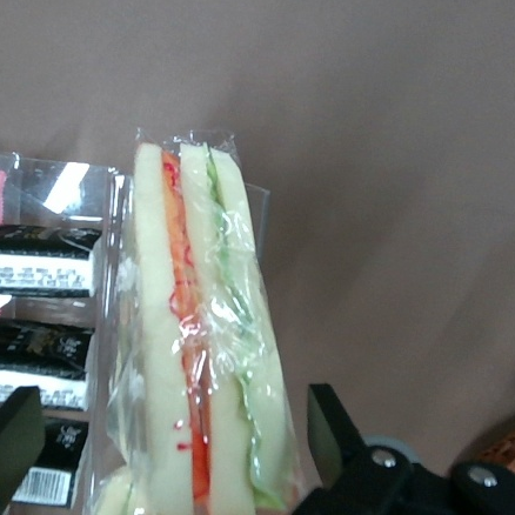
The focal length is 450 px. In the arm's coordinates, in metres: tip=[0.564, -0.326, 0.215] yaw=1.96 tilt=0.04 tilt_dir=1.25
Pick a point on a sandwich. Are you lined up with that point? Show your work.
Sandwich: at (189, 338)
Spot straight below the gripper: (178, 389)
Gap right in the picture ~ 0.004 m
Gap up in the picture ~ 0.019 m
Picture right, in the arm's axes = (cos(yaw), sin(yaw)) = (cos(1.96), sin(1.96)) = (-0.379, 0.925)
Picture up, in the arm's axes = (-sin(yaw), cos(yaw)) = (-0.925, -0.379)
Move = gap right * picture right + gap up * picture up = 0.004 * (-0.379, 0.925) + 0.019 * (-0.925, -0.379) = (-0.019, -0.004) m
New position = tip + move = (0.564, -0.326) + (-0.019, -0.004) = (0.545, -0.330) m
Length of the move = sqrt((-0.019)**2 + (-0.004)**2) = 0.019 m
Lined up (within 0.02 m)? 0.019 < 0.02, so yes
